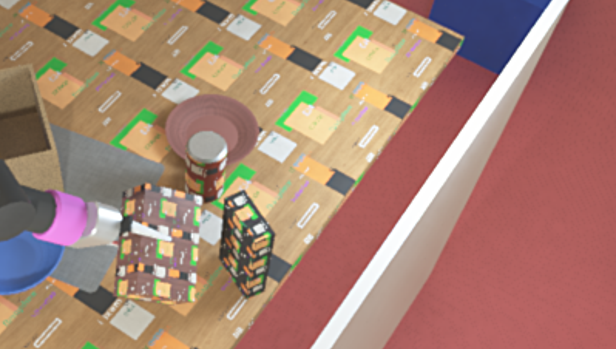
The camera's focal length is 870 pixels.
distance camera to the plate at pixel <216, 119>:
1.59 m.
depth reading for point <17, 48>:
1.64 m.
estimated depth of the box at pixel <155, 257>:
1.15 m.
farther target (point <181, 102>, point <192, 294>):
Point <181, 102>.
